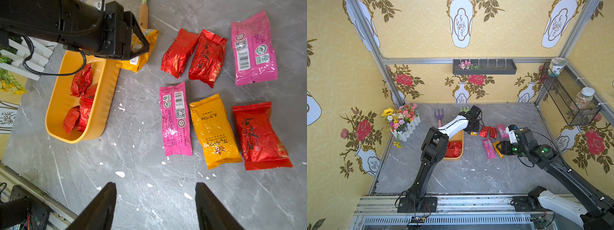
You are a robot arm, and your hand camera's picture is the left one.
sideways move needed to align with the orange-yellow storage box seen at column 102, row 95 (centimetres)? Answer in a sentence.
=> The lateral shift required before the jaws line up with the orange-yellow storage box seen at column 102, row 95 is 12.3 centimetres left.
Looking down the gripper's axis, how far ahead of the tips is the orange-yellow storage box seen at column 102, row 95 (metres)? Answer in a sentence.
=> Along where the gripper points, the separation between its tips and the orange-yellow storage box seen at column 102, row 95 is 0.232 metres.
